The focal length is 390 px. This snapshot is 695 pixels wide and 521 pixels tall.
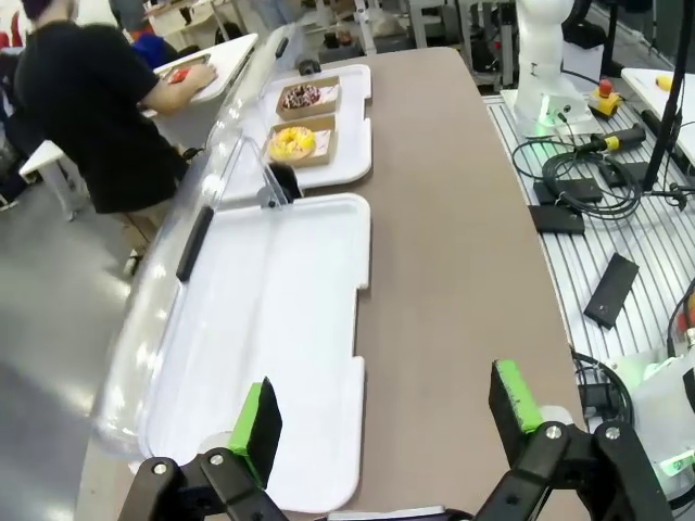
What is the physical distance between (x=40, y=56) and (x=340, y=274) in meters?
0.80

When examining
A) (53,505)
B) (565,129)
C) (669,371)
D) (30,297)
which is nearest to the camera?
(669,371)

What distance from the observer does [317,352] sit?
0.48m

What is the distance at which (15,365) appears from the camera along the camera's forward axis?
181.8 cm

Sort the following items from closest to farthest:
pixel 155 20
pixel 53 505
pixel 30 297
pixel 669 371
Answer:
pixel 669 371, pixel 53 505, pixel 30 297, pixel 155 20

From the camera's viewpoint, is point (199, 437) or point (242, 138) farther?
point (242, 138)

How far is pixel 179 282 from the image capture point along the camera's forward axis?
344 millimetres

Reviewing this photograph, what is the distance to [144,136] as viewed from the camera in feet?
2.93

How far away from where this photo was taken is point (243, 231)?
643 millimetres

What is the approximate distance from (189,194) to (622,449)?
48.5 centimetres

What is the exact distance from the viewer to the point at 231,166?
0.46 metres

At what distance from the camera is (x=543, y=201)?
2.399ft

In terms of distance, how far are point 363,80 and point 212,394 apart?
0.75 meters

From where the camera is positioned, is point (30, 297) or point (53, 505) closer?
point (53, 505)

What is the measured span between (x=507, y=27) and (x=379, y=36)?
0.89 m

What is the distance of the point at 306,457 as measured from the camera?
399 mm

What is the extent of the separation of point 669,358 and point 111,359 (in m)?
0.69

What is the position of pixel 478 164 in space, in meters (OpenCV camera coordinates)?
(0.226, -0.174, 0.634)

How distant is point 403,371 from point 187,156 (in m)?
1.53

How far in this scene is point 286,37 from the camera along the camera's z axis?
0.69m

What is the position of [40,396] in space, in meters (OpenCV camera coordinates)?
(-1.709, 0.732, 1.639)

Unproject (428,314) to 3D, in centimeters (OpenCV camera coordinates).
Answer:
(10.4, 6.1, 48.7)

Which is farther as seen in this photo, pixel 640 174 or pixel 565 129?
pixel 565 129
